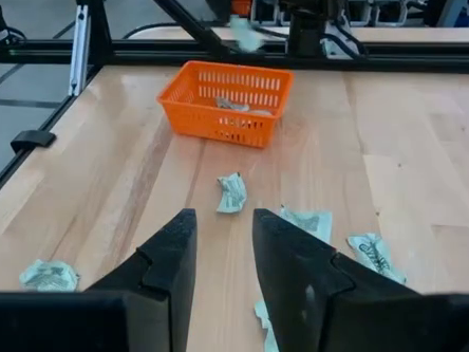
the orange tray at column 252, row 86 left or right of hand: right
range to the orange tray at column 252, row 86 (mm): 475
